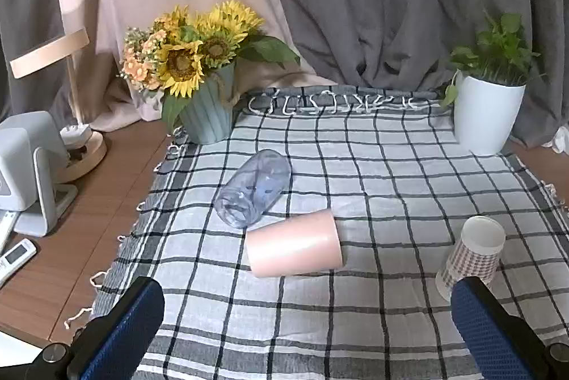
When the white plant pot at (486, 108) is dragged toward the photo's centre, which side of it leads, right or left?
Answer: left
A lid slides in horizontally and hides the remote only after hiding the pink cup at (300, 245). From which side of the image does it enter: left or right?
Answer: right
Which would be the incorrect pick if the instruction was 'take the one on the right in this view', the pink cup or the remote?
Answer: the remote
